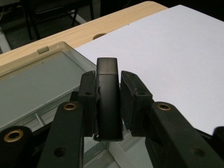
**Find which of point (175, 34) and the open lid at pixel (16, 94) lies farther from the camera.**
Point (175, 34)

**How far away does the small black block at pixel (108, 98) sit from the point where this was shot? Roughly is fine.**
101 mm

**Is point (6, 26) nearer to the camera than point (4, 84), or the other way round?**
Point (4, 84)

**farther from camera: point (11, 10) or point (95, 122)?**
Point (11, 10)

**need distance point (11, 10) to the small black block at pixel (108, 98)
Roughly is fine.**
1945 mm

